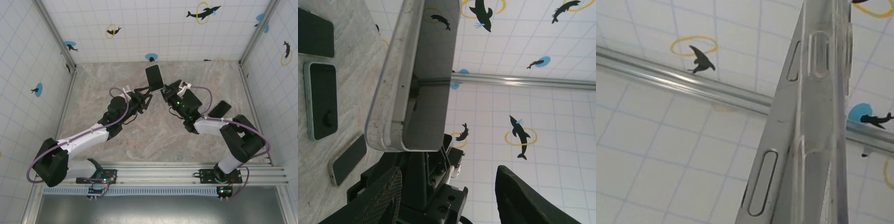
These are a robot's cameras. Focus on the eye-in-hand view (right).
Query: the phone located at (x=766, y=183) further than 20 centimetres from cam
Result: No.
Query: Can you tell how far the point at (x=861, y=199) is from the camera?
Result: 75.1 centimetres.
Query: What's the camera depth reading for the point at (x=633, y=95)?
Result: 84.9 centimetres.
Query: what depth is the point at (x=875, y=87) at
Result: 68.6 centimetres.
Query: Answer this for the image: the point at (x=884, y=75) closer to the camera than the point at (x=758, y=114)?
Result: Yes.
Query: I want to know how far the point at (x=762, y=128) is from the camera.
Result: 82.2 centimetres.
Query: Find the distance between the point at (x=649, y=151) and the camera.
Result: 79.4 centimetres.
